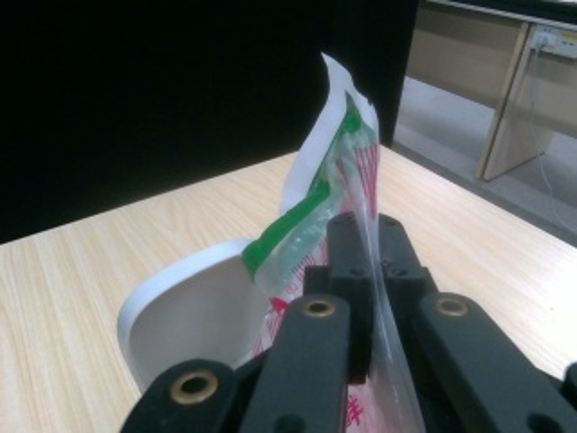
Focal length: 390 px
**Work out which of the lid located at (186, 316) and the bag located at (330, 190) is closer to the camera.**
The bag.

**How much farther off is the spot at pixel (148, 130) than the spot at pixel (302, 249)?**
Approx. 573 millimeters.

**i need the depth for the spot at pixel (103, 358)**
Approx. 330 millimeters.

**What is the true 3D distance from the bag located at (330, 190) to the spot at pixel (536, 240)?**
Approx. 413 millimeters.

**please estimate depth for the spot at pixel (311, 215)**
Approx. 129 millimeters.

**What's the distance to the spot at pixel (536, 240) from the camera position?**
Approx. 433 millimeters.

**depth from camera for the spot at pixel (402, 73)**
Approx. 1267 millimeters.

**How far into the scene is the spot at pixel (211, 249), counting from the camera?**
Approx. 162 millimeters.

